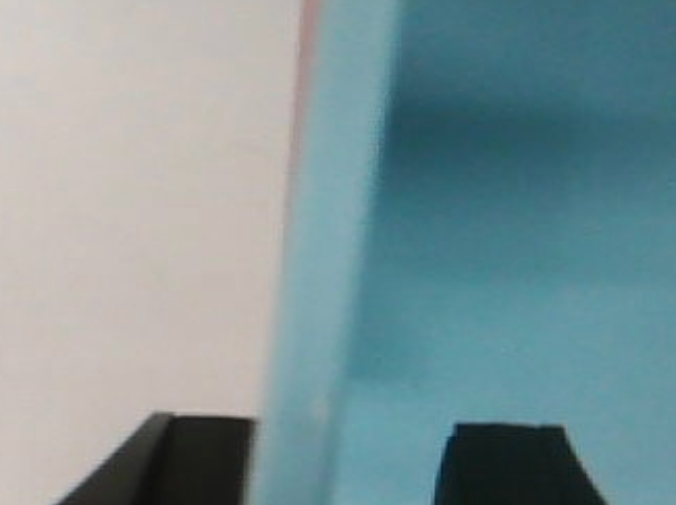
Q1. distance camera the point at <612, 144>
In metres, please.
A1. Around 0.212 metres.

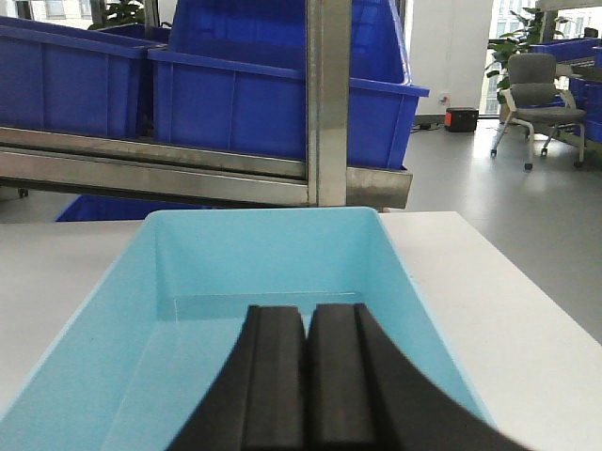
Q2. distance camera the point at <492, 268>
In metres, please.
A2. Around 0.575 metres.

